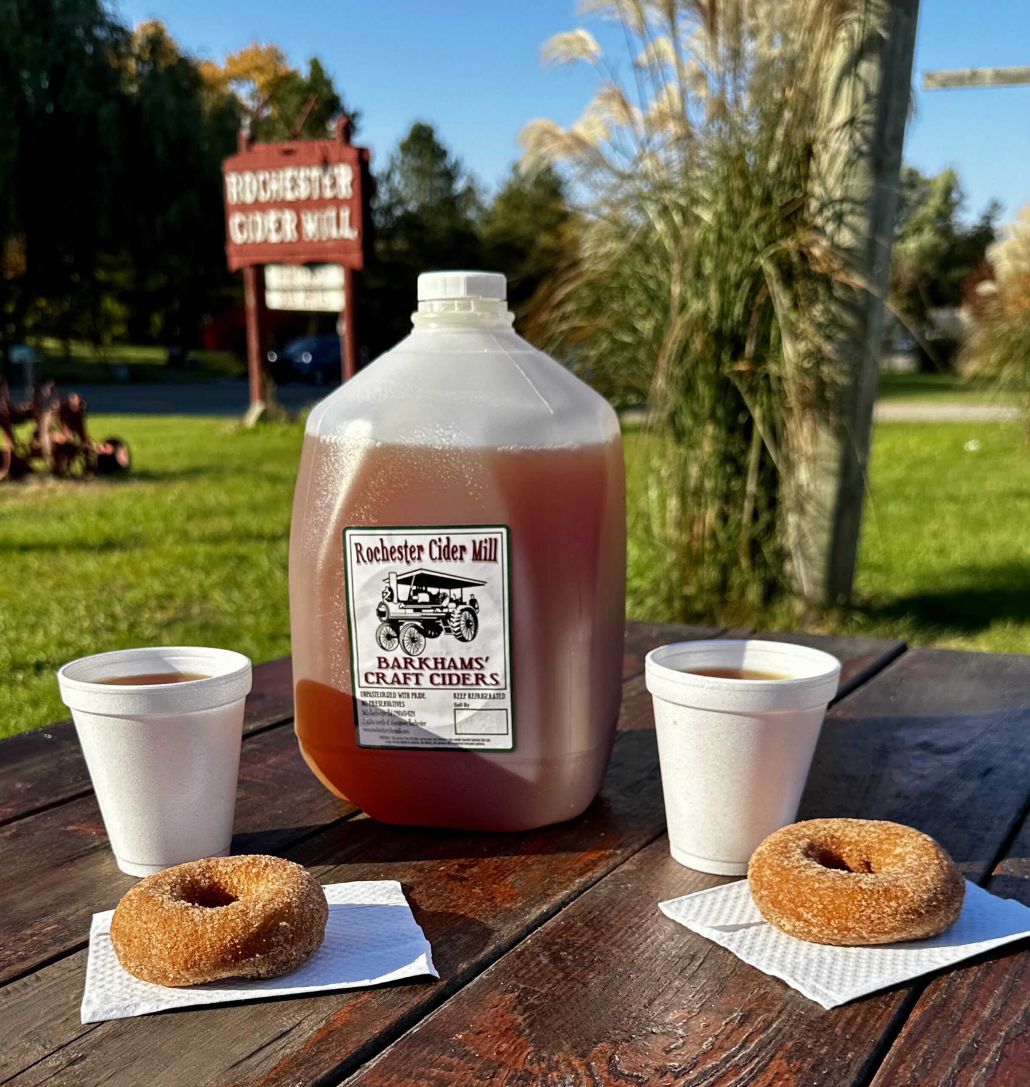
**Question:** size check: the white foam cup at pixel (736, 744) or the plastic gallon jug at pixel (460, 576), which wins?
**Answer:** plastic gallon jug

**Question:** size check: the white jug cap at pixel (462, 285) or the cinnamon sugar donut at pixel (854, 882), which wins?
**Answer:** cinnamon sugar donut

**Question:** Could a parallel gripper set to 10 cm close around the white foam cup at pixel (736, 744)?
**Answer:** Yep

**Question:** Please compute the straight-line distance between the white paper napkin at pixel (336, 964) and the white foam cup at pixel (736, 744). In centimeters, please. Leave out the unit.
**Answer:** 19.2

